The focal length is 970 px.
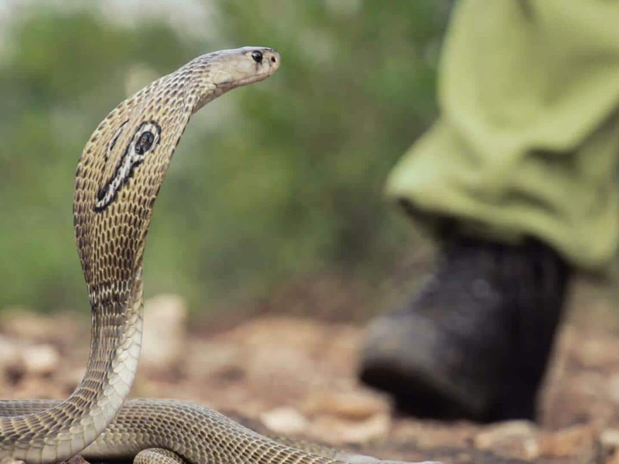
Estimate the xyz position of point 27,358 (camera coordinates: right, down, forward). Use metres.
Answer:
(-1.06, 0.48, 3.61)

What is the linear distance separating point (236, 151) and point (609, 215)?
3003 millimetres

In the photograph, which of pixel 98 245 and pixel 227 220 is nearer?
pixel 98 245

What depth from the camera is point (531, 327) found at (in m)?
3.90

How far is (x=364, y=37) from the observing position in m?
6.09

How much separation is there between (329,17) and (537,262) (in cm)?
272

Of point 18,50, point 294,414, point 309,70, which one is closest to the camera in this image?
point 294,414

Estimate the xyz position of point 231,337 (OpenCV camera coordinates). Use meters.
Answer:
(-0.48, 0.66, 6.03)

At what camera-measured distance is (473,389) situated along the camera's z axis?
3.74 m

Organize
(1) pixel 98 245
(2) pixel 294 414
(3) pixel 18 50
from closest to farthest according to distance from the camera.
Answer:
(1) pixel 98 245
(2) pixel 294 414
(3) pixel 18 50

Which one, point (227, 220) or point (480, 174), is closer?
point (480, 174)

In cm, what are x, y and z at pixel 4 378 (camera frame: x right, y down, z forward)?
(-108, 52, 339)

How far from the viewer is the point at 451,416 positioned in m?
3.77

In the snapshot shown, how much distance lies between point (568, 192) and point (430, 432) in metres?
1.09

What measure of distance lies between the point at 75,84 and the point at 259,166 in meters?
1.80

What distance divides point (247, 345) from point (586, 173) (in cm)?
245

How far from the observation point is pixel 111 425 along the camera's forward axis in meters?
2.20

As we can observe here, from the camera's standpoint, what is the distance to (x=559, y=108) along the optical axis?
3782 millimetres

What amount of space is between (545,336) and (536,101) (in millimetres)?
941

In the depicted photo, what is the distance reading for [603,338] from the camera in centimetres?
647

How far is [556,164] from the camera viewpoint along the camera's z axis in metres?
3.79

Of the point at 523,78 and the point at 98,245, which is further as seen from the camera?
the point at 523,78

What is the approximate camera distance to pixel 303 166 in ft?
20.4
